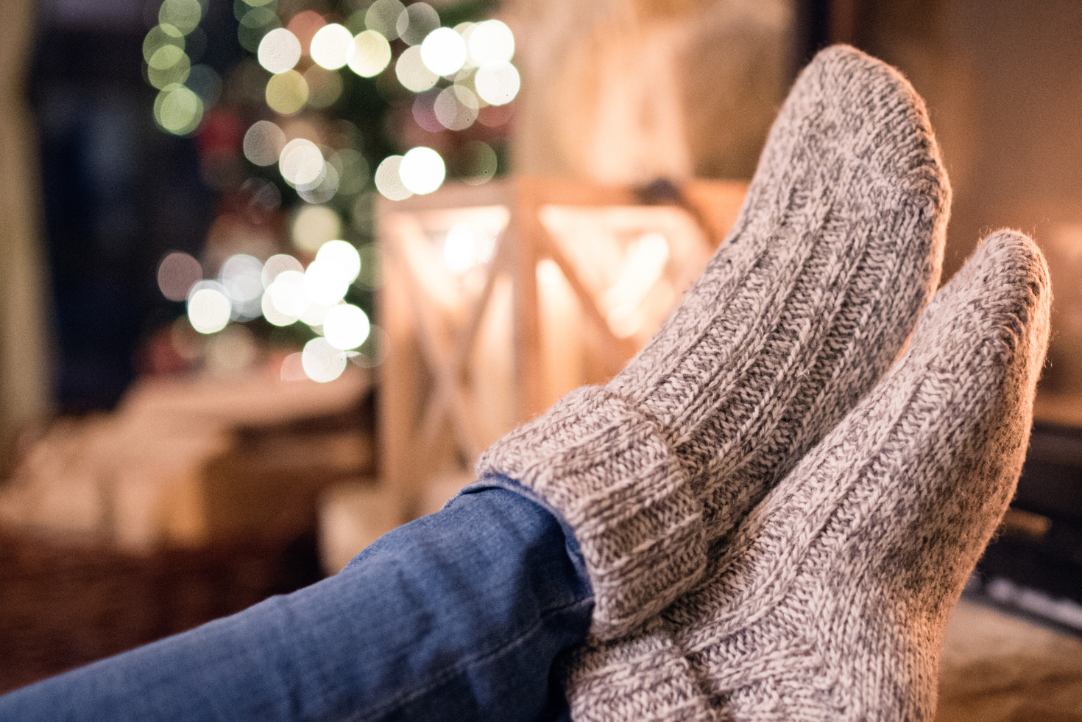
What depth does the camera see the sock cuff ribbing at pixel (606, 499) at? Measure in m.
Roughly 0.363 m.
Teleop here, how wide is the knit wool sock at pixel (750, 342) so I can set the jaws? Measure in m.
Just about 0.085 m.
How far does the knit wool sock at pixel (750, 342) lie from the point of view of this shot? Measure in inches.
The knit wool sock at pixel (750, 342) sits about 17.4 in away.
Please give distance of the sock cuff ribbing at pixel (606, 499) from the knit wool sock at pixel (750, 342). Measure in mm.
Roughly 114 mm in a straight line.
